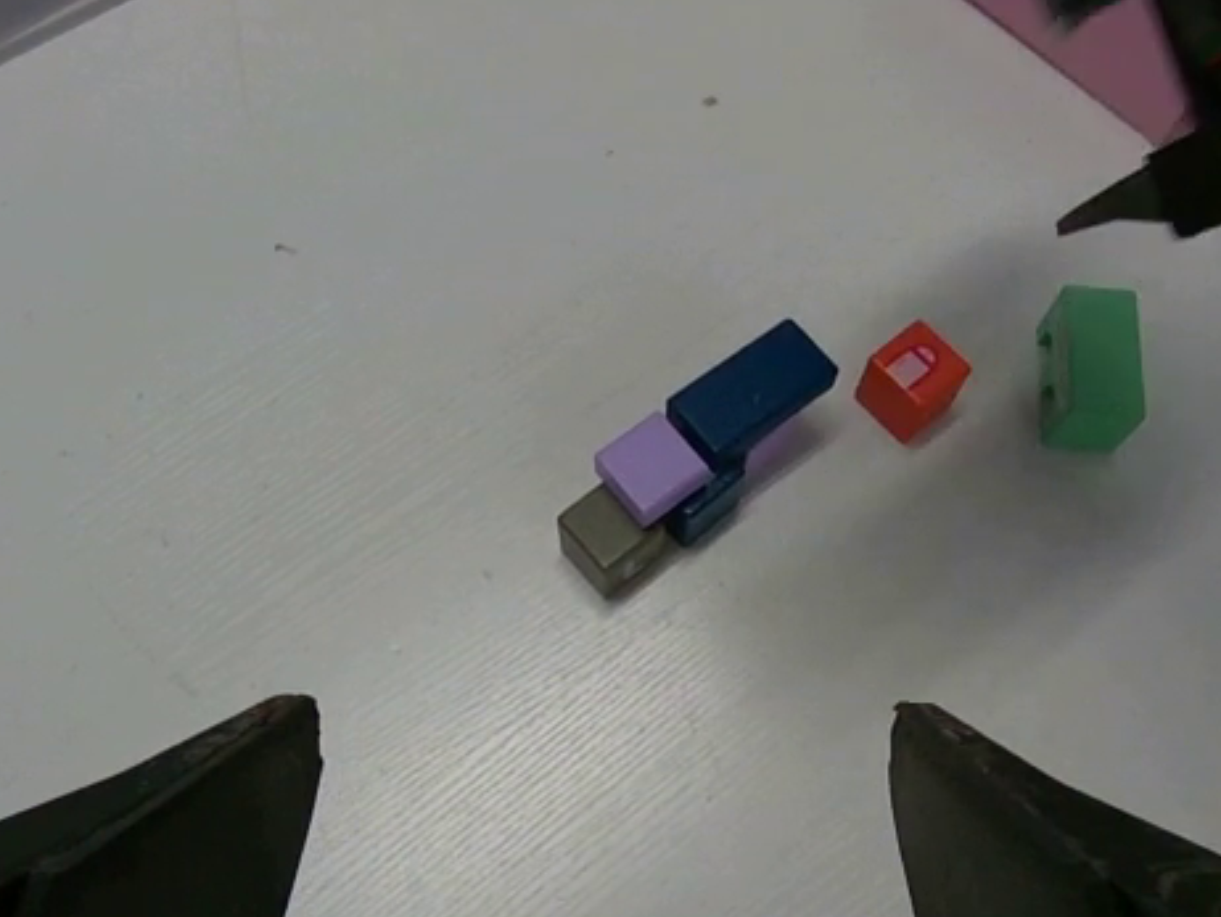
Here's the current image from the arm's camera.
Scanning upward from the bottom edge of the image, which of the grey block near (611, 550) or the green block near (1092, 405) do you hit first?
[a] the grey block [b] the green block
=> a
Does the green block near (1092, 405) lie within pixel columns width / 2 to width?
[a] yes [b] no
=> a
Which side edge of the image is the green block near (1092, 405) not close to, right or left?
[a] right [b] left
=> b
